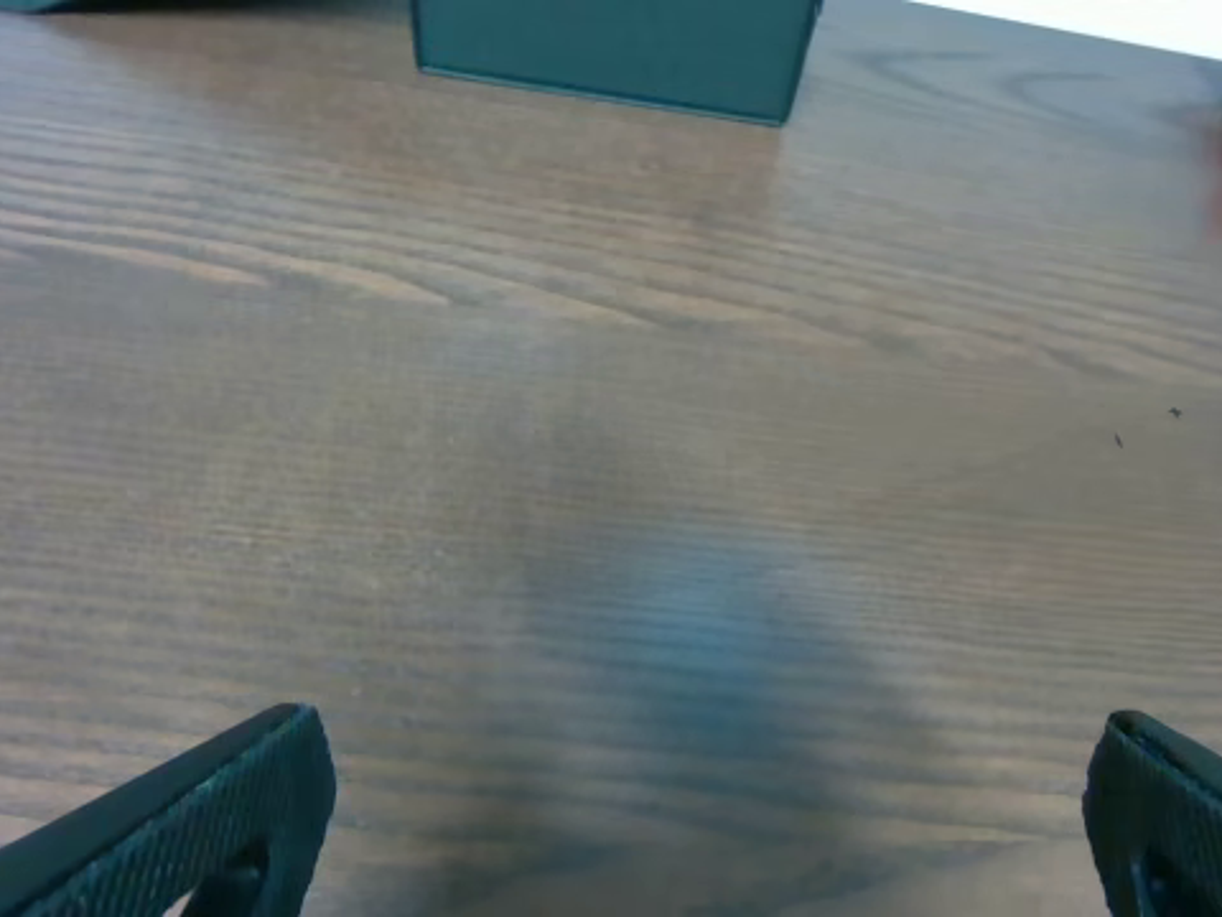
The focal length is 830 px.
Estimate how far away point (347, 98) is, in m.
0.366
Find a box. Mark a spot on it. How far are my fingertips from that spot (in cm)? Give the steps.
Where the fingertips would meet: pixel (694, 751), depth ~ 9.5 cm
Box: pixel (693, 54), depth ~ 38.9 cm
Ahead = object depth - fingertip depth = 38.9 - 9.5 = 29.4 cm
Right of the fingertips ~ -0.4 cm
Down from the fingertips ~ -22.5 cm
Distance = sqrt(ahead**2 + right**2 + down**2) = sqrt(29.4**2 + (-0.4)**2 + (-22.5)**2) = 37.0 cm
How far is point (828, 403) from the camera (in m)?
0.303
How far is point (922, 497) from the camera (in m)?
0.284
